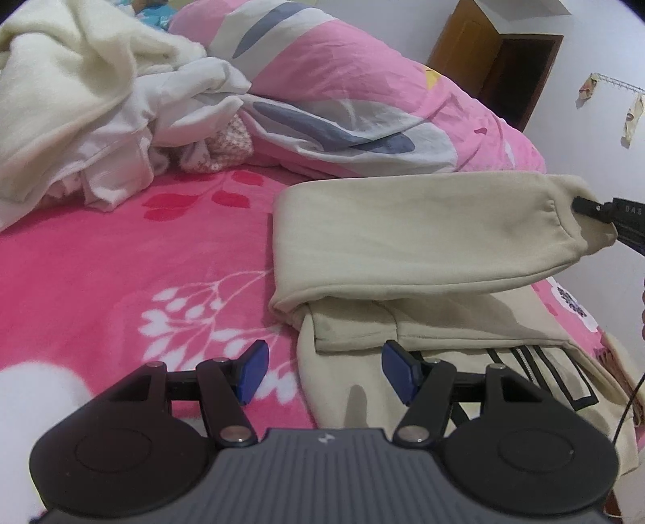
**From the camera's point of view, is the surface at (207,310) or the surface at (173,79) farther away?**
surface at (173,79)

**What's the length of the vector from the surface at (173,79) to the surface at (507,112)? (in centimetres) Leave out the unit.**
250.1

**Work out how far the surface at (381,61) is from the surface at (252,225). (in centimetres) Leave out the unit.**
33.9

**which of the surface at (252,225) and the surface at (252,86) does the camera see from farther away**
surface at (252,86)

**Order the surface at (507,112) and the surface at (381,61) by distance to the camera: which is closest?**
surface at (381,61)

